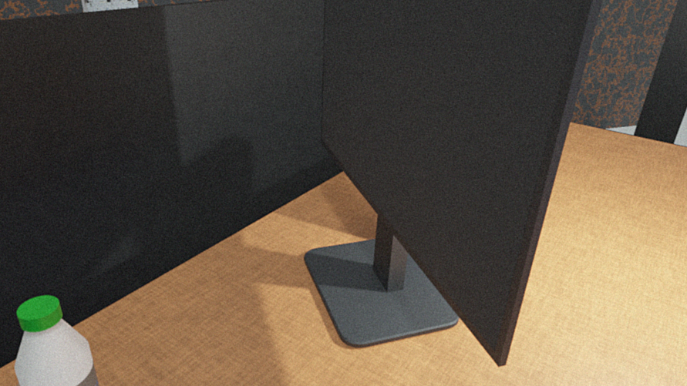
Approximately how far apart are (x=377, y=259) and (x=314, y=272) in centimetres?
9.6

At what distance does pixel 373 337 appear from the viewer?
62.8 centimetres

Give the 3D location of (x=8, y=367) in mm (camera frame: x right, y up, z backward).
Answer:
(-383, -200, -574)

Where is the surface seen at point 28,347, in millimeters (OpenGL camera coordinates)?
(-255, -125, -407)

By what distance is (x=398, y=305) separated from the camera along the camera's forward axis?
0.69 m

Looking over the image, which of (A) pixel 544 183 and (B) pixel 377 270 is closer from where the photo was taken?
(A) pixel 544 183

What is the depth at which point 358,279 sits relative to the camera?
0.73 meters

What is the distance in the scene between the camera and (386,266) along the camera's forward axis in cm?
69.9

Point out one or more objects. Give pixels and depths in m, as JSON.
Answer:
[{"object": "bottle", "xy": [52, 349], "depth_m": 0.410}, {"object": "monitor", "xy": [445, 157], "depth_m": 0.494}]

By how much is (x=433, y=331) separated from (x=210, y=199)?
31.13 inches

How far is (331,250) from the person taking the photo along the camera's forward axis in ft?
2.62

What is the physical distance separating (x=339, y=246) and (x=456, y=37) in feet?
1.43

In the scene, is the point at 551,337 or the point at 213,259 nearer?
the point at 551,337

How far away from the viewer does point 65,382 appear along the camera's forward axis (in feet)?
1.37

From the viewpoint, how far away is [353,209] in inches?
36.91

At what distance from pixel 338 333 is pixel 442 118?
12.21 inches

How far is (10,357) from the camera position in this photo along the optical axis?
0.96 metres

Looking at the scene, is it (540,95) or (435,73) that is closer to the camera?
(540,95)
